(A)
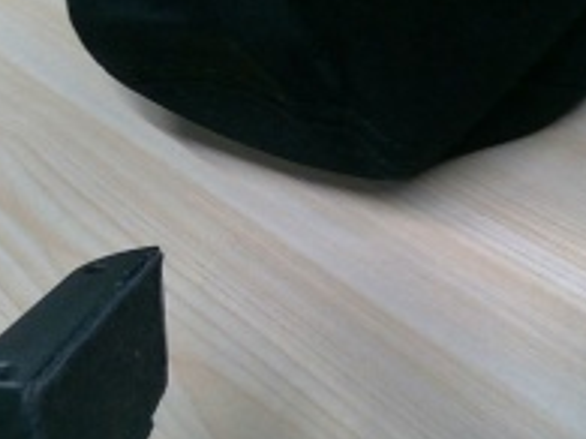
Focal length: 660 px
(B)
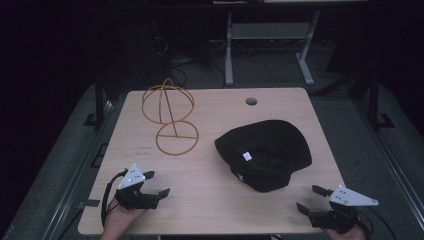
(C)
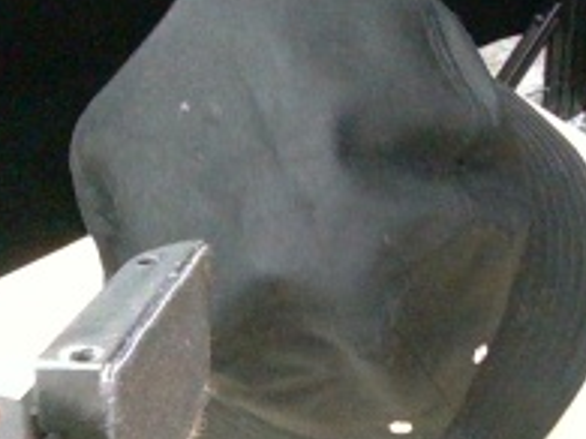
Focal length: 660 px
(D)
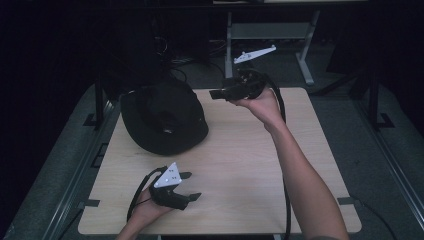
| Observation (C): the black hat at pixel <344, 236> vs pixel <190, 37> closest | the black hat at pixel <344, 236> |
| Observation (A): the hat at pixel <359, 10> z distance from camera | 5.3 inches |
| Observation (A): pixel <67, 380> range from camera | 2.7 inches |
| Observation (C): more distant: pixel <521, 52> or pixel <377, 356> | pixel <521, 52> |
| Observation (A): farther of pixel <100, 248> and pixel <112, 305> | pixel <100, 248> |
